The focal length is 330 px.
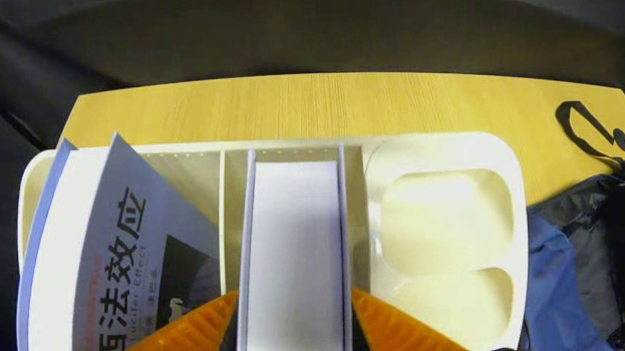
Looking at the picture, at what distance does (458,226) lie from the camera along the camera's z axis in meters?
0.180

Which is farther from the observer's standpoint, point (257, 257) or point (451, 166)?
point (451, 166)

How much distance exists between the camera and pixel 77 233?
0.328ft

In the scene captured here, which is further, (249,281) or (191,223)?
(191,223)

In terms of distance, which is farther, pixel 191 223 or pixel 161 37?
pixel 161 37

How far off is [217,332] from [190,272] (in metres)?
0.099

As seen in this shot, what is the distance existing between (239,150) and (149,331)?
125 mm

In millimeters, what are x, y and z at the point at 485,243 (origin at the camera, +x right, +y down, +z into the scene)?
(106, 48, 173)

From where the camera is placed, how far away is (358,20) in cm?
36.3

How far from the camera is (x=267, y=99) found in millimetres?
444

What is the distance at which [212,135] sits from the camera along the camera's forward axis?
41.5 centimetres

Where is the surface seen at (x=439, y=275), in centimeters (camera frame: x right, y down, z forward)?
(7.4, 6.7, 16.9)

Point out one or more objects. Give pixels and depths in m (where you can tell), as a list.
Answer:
- wooden table [340, 104]: 0.443 m
- grey cover [129, 245]: 0.127 m
- white bookshelf [451, 154]: 0.178 m
- schoolbag [621, 255]

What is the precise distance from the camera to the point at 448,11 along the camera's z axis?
1.116ft

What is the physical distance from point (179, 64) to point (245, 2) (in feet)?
0.526

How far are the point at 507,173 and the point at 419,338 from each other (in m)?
0.132

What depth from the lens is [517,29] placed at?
0.359 meters

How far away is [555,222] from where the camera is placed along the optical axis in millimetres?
305
